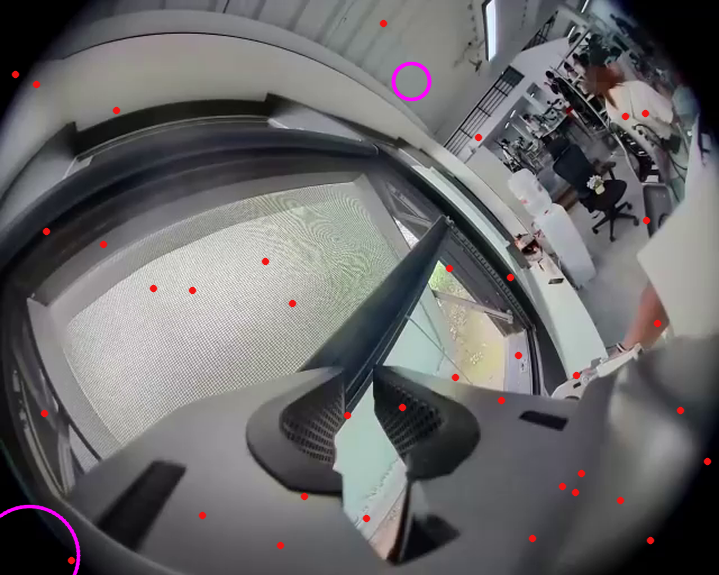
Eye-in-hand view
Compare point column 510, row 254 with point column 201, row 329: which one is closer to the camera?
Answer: It's point column 201, row 329.
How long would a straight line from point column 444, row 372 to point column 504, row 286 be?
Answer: It's about 36.9 centimetres.
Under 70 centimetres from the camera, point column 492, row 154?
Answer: no
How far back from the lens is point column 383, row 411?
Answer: 8.8 centimetres or so.
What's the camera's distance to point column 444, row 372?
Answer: Point column 444, row 372 sits about 55.5 centimetres away.
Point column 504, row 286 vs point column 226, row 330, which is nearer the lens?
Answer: The closer one is point column 226, row 330.
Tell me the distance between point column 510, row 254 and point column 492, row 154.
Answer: I'd say 156.9 centimetres.
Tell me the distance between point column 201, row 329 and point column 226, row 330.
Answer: I get 3.7 centimetres.
